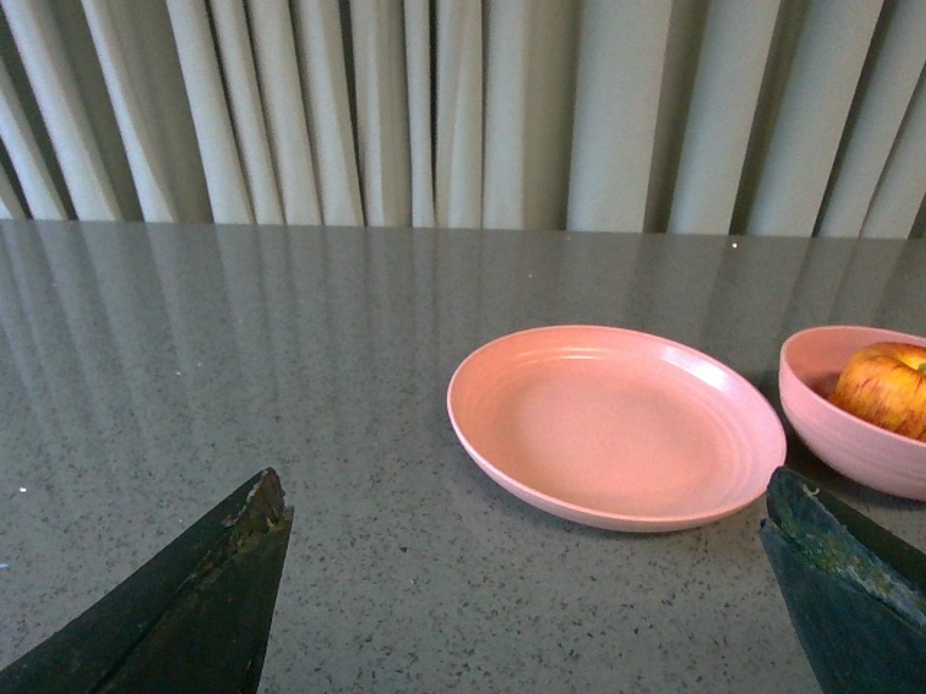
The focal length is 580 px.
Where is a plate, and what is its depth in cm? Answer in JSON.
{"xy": [615, 424], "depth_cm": 36.4}
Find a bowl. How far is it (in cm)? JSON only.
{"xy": [854, 433], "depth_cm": 28.2}
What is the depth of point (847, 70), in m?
0.613
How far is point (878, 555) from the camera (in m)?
0.075
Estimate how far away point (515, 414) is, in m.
0.372
